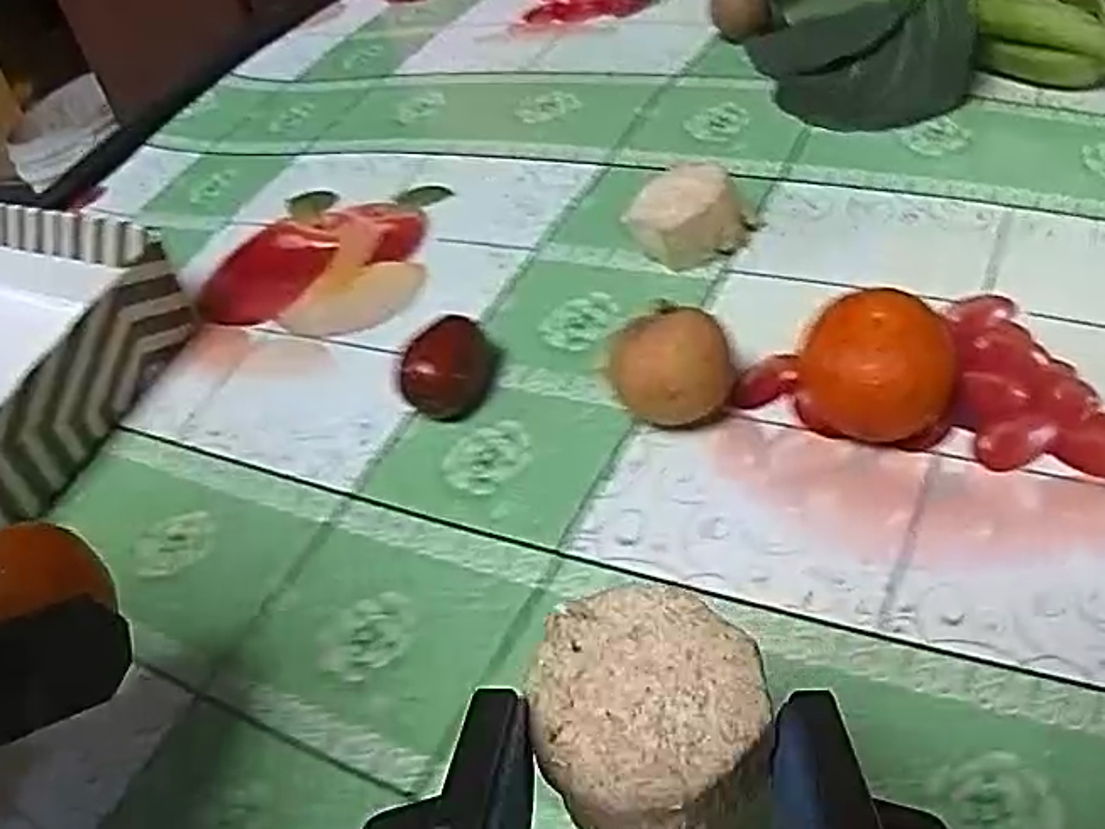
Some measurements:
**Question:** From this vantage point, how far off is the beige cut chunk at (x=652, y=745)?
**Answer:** 113 mm.

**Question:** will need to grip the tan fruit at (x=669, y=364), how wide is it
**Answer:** 27 mm.

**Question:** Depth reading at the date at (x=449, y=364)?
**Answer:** 247 mm.

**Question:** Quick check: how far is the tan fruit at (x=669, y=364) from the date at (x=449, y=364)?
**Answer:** 59 mm.

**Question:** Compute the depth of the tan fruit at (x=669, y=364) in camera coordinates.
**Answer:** 219 mm.

